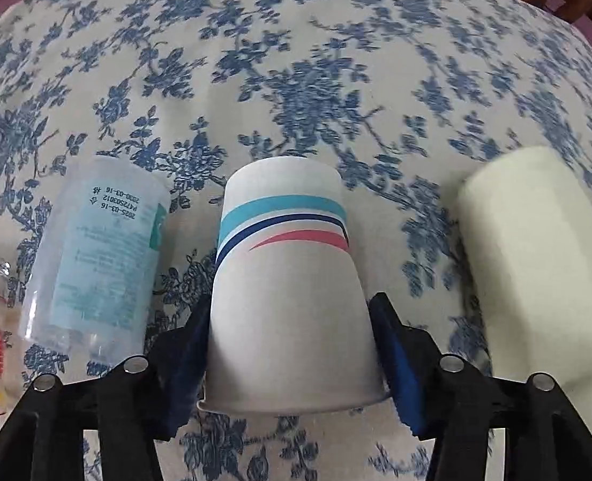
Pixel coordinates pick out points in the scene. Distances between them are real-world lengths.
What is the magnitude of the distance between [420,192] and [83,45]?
0.311 metres

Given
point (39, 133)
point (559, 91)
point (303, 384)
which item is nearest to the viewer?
point (303, 384)

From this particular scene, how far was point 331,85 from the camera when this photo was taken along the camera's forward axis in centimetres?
21.0

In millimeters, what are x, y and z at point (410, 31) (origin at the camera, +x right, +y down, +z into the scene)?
(107, -192, 247)

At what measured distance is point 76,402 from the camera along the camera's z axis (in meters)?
0.062

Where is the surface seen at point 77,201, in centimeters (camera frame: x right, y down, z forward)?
(-8.7, -1.4, 10.9)

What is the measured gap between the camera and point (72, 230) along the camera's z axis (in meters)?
0.105

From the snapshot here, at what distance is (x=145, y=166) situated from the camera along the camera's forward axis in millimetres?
178

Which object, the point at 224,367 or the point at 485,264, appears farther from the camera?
the point at 485,264

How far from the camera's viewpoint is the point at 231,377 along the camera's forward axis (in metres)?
0.087

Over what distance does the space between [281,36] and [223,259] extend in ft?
0.668

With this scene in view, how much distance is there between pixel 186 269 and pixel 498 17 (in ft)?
1.491

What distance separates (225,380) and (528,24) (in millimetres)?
534

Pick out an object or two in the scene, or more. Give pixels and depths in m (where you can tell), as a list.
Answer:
- floral tablecloth (296, 41): 0.225 m
- white paper cup (287, 293): 0.097 m
- clear plastic bottle (103, 255)

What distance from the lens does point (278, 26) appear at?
23.1 cm

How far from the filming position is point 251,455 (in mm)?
131

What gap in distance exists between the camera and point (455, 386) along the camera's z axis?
0.067m
